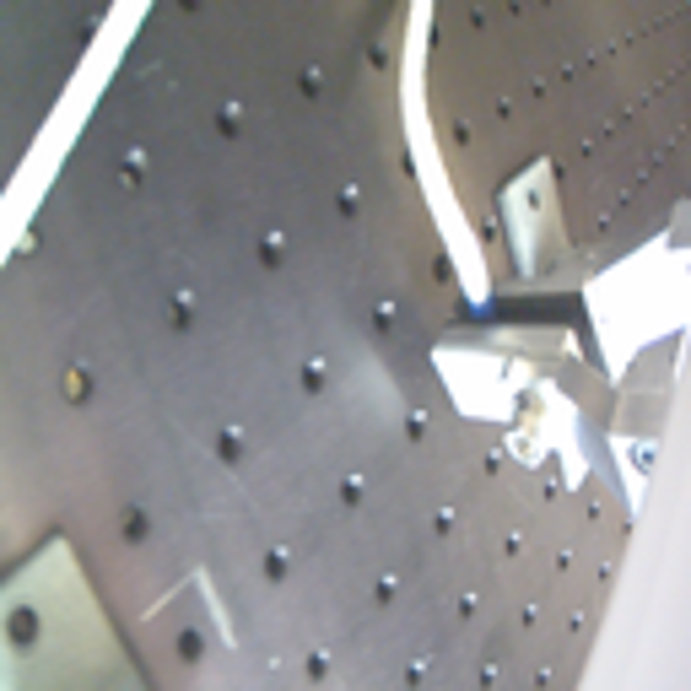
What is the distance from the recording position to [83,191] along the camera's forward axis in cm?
10.5

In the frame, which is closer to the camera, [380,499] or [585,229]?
[380,499]

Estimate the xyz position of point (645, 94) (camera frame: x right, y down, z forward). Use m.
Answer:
(0.154, -0.098, 0.256)

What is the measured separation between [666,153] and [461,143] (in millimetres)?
169

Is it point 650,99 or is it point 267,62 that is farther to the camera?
point 650,99

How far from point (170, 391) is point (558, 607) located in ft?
0.517

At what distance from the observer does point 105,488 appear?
0.107 metres

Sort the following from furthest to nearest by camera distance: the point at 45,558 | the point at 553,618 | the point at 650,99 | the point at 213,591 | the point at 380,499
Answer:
1. the point at 650,99
2. the point at 553,618
3. the point at 380,499
4. the point at 213,591
5. the point at 45,558

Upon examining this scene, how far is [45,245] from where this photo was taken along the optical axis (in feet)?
0.330

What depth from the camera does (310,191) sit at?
0.137m

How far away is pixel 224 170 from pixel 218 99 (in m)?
0.012

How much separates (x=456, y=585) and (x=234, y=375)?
8.6 cm

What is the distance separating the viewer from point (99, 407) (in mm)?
107

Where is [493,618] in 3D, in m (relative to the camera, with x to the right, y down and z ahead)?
(0.049, 0.065, 0.175)

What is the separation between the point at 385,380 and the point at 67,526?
8.3cm

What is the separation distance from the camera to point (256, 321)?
0.128m

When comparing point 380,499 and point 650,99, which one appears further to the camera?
point 650,99

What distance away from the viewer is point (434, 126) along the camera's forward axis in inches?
6.39

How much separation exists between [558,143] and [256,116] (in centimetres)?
12.7

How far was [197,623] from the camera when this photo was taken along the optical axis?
0.385 feet

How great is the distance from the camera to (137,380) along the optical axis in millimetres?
111

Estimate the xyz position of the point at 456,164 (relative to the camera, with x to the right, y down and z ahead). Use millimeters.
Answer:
(34, -42, 167)

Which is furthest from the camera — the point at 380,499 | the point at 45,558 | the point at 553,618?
the point at 553,618
